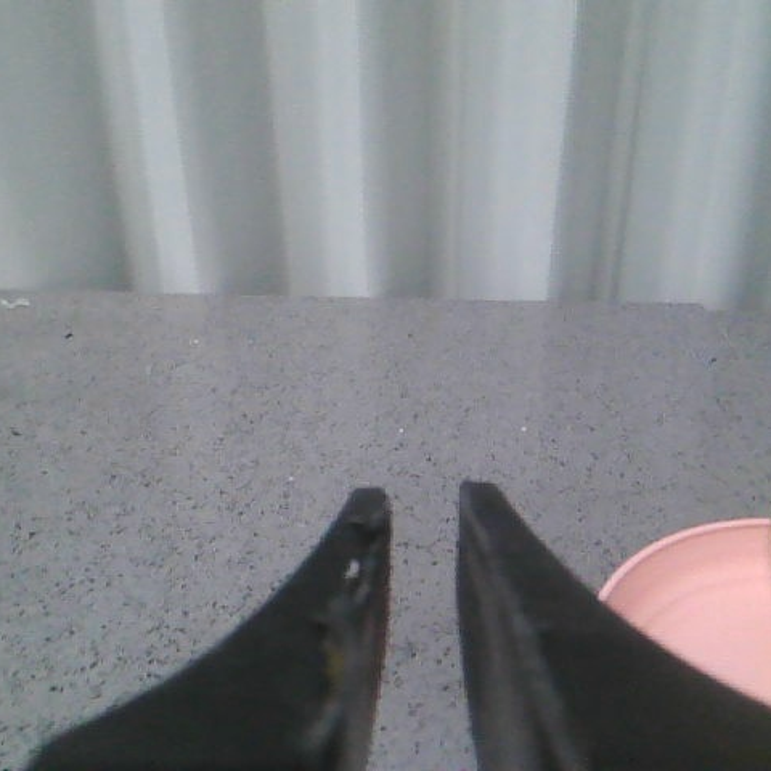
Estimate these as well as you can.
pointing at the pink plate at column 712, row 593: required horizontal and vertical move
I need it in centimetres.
Right: 12.4 centimeters / down: 13.8 centimeters.
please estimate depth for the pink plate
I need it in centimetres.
33.2 centimeters.
